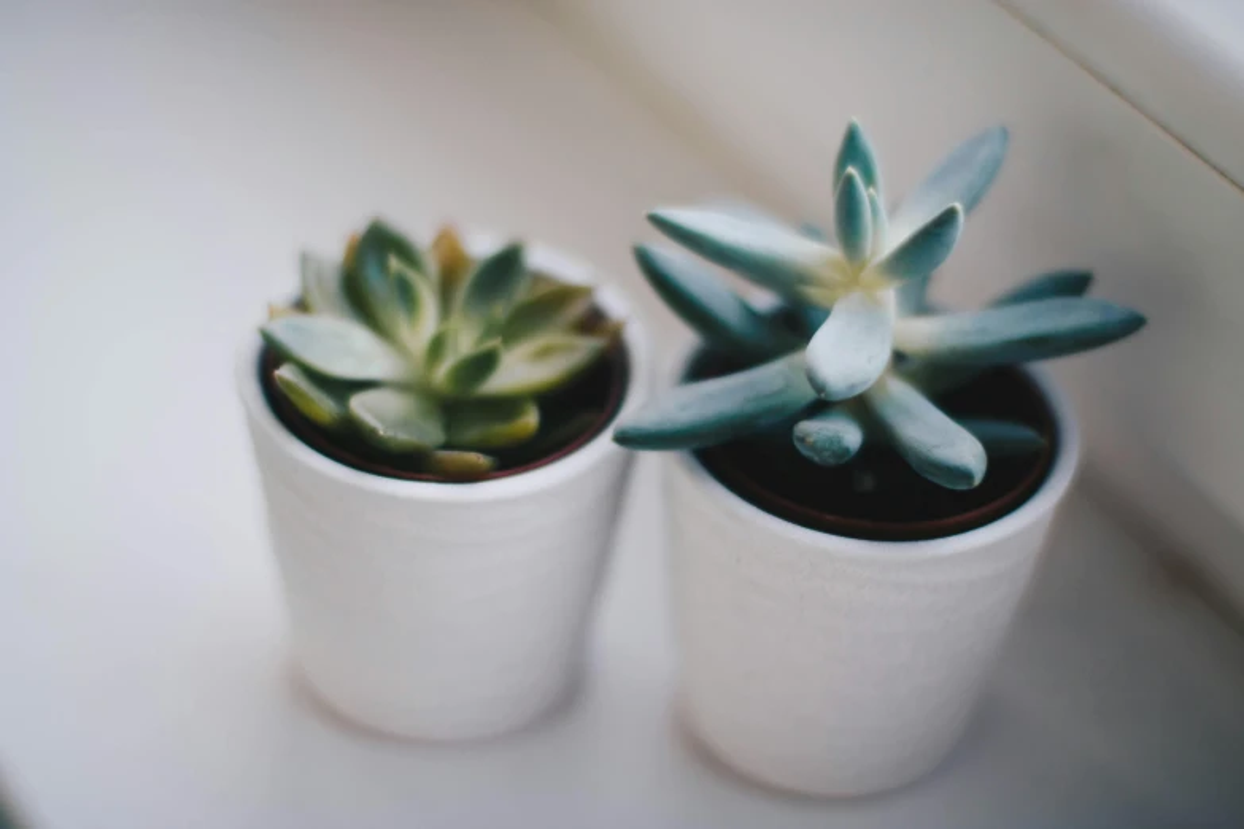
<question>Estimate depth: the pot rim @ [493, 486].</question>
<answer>31.3 cm.</answer>
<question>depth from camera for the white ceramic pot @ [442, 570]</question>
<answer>32.0 cm.</answer>
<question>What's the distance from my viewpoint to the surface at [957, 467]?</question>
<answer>28.9 cm.</answer>
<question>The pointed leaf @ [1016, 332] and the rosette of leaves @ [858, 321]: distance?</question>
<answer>2.6 cm.</answer>
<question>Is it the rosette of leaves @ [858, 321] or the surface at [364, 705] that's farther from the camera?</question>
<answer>The surface at [364, 705].</answer>
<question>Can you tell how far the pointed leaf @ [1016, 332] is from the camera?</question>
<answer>30.5 cm.</answer>
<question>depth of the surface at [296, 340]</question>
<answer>31.6 cm.</answer>
